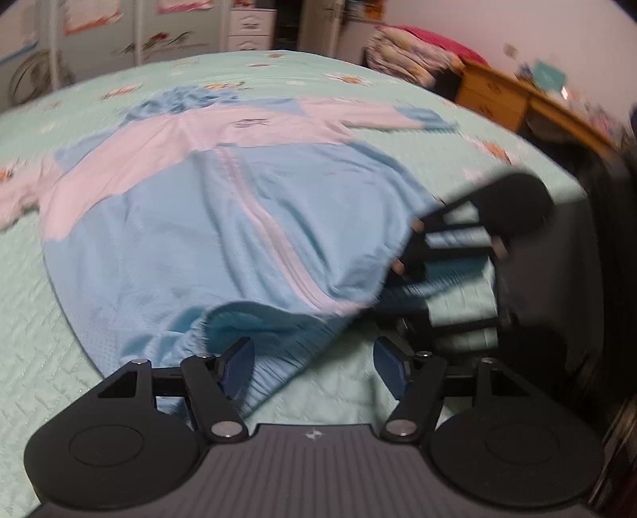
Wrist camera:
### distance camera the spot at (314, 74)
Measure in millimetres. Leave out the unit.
844

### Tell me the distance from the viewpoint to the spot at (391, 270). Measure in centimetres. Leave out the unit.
19.1

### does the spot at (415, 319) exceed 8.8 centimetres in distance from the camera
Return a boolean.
True

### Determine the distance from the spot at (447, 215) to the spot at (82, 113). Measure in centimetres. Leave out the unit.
80.5

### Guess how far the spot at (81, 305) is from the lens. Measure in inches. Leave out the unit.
6.6

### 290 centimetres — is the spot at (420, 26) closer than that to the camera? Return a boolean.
True

